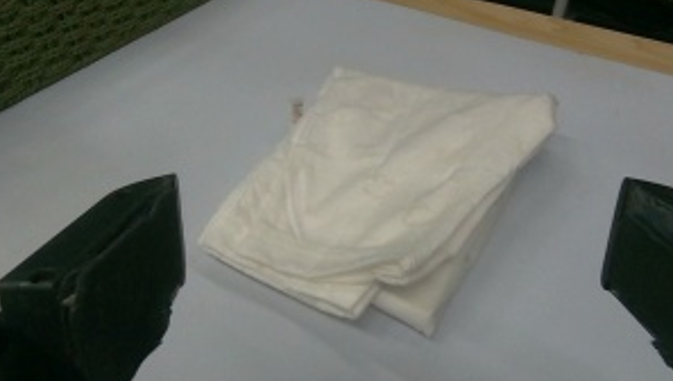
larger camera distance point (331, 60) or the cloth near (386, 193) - point (331, 60)
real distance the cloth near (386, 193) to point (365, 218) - 18 mm
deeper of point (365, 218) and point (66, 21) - point (66, 21)
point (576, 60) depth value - 387 mm
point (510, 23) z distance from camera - 479 mm
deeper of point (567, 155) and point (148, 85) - point (148, 85)
